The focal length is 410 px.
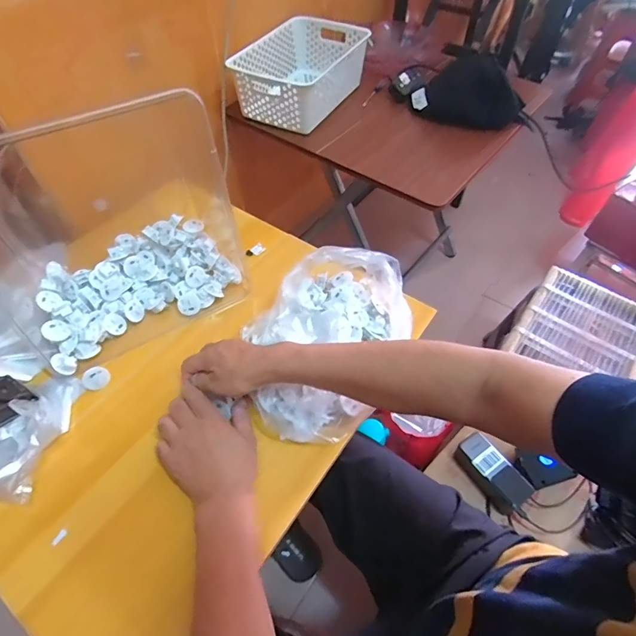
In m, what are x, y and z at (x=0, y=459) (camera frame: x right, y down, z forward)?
(-0.363, 0.162, 0.465)

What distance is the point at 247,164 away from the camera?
1100 millimetres

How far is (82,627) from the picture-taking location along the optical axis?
1.329 ft

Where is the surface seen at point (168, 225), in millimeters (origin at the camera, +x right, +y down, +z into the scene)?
(-234, -145, 638)

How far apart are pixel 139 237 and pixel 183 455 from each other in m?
0.358

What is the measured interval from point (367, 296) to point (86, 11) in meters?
0.658

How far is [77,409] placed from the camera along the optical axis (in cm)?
53.1

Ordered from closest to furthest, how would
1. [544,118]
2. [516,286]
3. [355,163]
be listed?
[355,163], [516,286], [544,118]

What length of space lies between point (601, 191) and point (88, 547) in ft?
5.237

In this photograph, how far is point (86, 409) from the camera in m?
0.534

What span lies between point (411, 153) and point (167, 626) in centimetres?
97.8

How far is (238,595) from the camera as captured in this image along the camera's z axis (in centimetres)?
35.6

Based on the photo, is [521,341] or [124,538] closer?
[124,538]

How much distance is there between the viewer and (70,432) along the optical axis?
20.05 inches

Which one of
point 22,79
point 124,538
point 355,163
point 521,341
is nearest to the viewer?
point 124,538

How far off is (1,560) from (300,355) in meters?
0.371

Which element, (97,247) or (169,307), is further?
(97,247)

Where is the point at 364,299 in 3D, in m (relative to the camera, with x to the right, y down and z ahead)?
(0.072, -0.029, 0.620)

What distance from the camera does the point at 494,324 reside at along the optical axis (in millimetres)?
1222

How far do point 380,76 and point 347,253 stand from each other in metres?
0.624

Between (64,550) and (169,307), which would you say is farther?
(169,307)

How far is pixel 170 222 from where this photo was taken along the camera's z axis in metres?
0.639

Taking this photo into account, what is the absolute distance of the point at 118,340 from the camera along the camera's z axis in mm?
594
